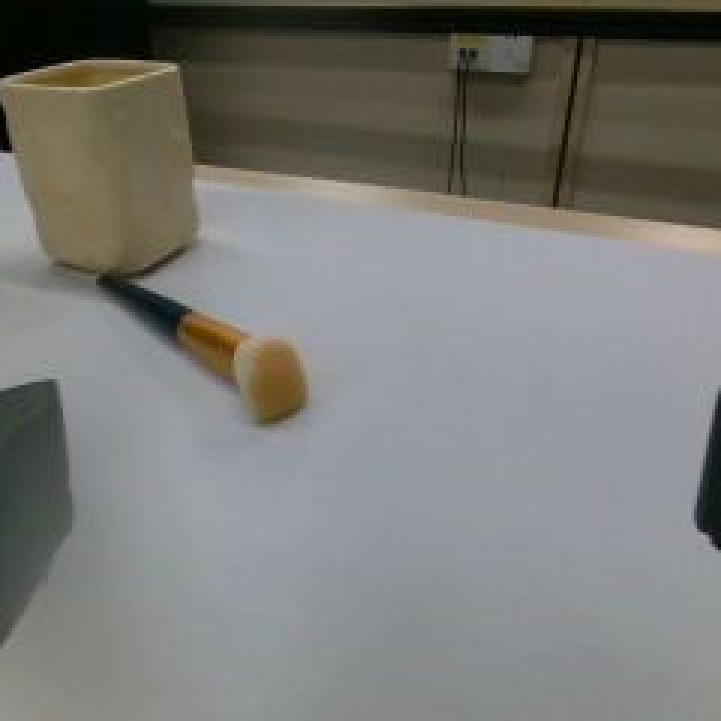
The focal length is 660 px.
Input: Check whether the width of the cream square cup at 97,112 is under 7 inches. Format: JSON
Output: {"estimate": true}
